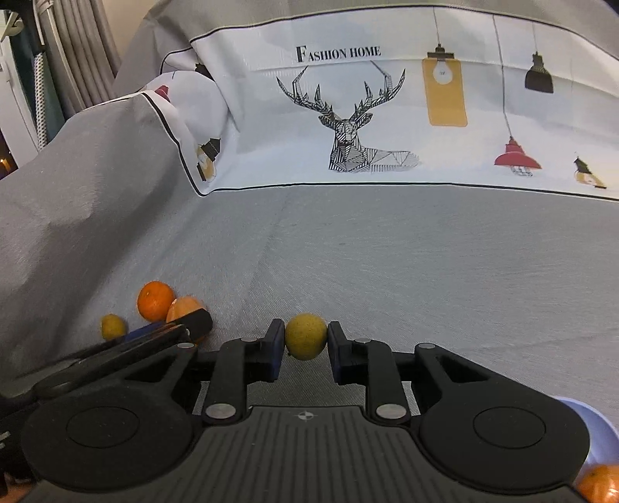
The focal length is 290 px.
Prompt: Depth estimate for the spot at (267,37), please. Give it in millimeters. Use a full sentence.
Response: The spot at (267,37) appears at a camera distance of 351 millimetres.

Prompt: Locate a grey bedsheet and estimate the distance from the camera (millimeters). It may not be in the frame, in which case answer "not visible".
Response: (387,252), 256 millimetres

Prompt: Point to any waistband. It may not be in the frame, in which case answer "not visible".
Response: not visible

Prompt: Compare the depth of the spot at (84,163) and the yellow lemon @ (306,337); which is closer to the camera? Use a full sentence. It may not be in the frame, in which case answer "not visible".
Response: From the camera's viewpoint, the closer of the spot at (84,163) and the yellow lemon @ (306,337) is the yellow lemon @ (306,337).

